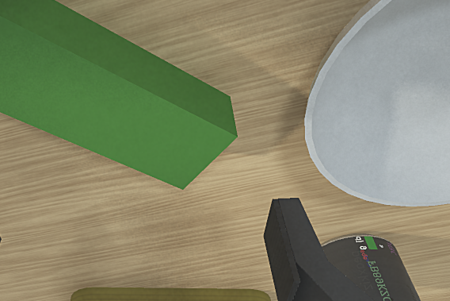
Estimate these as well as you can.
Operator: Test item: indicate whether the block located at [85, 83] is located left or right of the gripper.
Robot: left
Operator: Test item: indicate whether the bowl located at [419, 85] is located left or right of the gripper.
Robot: right
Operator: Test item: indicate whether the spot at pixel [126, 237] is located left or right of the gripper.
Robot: left
